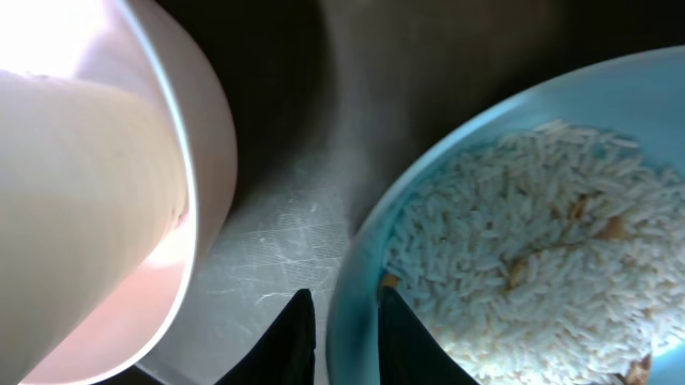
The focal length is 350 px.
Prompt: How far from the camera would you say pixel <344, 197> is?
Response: 11.7 cm

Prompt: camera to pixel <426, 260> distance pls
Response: 9.9 cm

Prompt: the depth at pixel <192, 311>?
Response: 14.0 cm

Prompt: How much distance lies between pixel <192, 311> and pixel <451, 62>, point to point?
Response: 13.2 cm

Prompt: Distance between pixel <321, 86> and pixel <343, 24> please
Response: 1.9 cm

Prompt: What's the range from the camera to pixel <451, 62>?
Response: 10.0 cm

